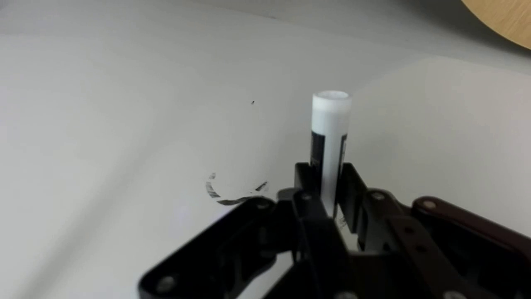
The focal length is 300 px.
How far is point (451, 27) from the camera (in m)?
0.66
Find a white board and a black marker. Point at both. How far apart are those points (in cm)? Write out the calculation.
White board: pixel (124, 124), depth ~ 27.8 cm
Black marker: pixel (331, 114), depth ~ 14.1 cm
Difference across the image ~ 16.1 cm
Depth difference = 27.8 - 14.1 = 13.7 cm
Total distance = sqrt(difference across the image**2 + depth difference**2) = sqrt(16.1**2 + 13.7**2) = 21.1 cm
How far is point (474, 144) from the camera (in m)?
0.33
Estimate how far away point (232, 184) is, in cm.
24.4
